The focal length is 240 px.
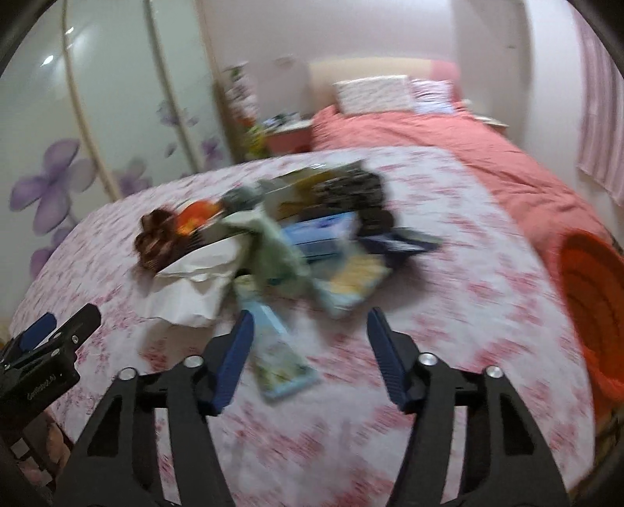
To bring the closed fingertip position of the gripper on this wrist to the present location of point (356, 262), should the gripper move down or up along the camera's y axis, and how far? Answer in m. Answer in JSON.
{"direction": "up", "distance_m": 0.030}

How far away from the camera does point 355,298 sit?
0.18 m

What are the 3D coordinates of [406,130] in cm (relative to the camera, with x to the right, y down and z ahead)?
(62.7, -82.0, 136.2)

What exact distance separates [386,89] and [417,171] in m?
1.86

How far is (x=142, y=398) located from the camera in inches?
2.19

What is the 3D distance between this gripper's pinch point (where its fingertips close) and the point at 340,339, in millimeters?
57

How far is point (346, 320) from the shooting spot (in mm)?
185

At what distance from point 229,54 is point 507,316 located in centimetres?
256.5

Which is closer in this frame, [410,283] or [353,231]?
[410,283]

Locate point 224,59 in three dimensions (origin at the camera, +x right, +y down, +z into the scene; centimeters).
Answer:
(-82.1, -182.6, 160.6)

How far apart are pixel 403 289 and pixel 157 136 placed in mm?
1566

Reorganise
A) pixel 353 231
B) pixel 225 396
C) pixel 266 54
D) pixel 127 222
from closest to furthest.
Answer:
pixel 225 396, pixel 353 231, pixel 127 222, pixel 266 54

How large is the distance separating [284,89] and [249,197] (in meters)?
2.18

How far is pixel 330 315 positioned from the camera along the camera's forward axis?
7.51 inches

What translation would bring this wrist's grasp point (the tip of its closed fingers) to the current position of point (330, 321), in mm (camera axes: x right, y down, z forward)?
(14, 17, 58)

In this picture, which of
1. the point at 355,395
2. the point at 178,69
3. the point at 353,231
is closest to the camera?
the point at 355,395

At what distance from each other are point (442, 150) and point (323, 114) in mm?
1616

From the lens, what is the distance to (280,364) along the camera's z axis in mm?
161

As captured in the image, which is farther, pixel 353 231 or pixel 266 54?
pixel 266 54

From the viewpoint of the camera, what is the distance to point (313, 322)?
0.19 metres

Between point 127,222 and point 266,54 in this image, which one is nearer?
point 127,222

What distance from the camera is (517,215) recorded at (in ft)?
1.90

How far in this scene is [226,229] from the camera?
0.24 meters

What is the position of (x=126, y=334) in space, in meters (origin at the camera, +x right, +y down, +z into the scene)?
(-0.205, 0.089, 0.198)

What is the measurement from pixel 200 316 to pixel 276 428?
0.10 metres

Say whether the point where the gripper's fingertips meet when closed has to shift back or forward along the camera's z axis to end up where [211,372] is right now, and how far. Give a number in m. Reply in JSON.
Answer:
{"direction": "back", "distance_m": 0.057}

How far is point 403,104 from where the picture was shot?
1.66 metres
